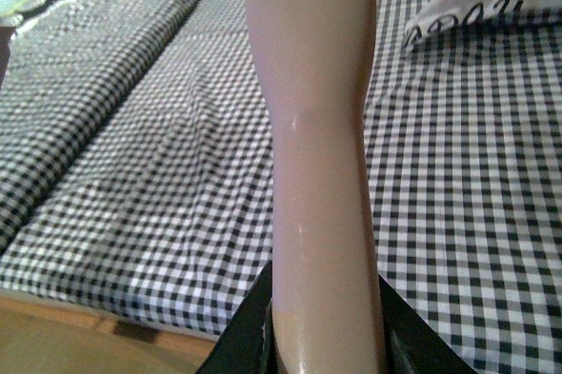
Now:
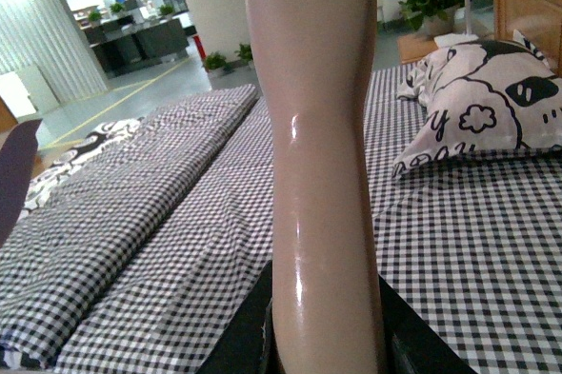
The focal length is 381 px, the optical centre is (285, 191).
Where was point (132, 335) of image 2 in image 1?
[77, 246]
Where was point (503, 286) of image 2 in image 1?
[538, 202]
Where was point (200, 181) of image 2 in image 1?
[164, 53]
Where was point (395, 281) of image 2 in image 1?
[396, 189]
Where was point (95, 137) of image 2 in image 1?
out of view
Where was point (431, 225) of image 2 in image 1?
[449, 114]
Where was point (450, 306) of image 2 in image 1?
[464, 226]
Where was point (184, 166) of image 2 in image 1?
[142, 34]
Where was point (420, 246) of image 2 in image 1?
[431, 144]
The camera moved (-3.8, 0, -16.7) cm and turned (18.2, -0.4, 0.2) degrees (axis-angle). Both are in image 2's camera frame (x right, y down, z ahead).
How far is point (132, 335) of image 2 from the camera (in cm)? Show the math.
Match in image 1: (77, 246)
Lens distortion: small
With the camera's turn undone = (77, 246) rotated by (-18.2, 0.4, -0.2) degrees = (59, 381)
Shift in x = 59 − 132 = -73 px
Pixels from centre = 59 − 285 = -226 px
Depth = (focal length × move right − pixels from centre × move ahead) ÷ shift = (381 × (-3.8) − (-226) × (-16.7)) ÷ (-73) = (-1447.8 − 3774.2) ÷ (-73) = -5222 ÷ (-73) = 71.5 cm
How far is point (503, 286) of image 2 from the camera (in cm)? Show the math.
Match in image 1: (538, 202)
Lens distortion: small
With the camera's turn undone = (538, 202) rotated by (-18.2, 0.4, -0.2) degrees = (558, 328)
Shift in x = 558 − 503 = 55 px
Pixels from centre = 558 − 285 = 273 px
Depth = (focal length × move right − pixels from centre × move ahead) ÷ shift = (381 × (-3.8) − 273 × (-16.7)) ÷ 55 = (-1447.8 − (-4559.1)) ÷ 55 = 3111.3 ÷ 55 = 56.6 cm
